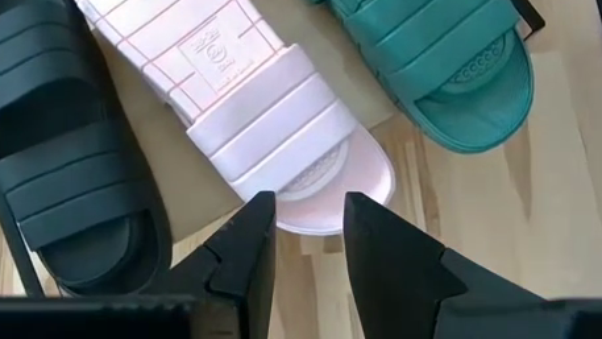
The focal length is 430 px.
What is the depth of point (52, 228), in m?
0.280
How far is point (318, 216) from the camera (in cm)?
29.6
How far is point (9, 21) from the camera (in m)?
0.275
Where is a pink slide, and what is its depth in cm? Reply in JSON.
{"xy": [285, 143], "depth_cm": 27.9}
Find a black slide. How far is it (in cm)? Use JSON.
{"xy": [42, 124], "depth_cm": 28.5}
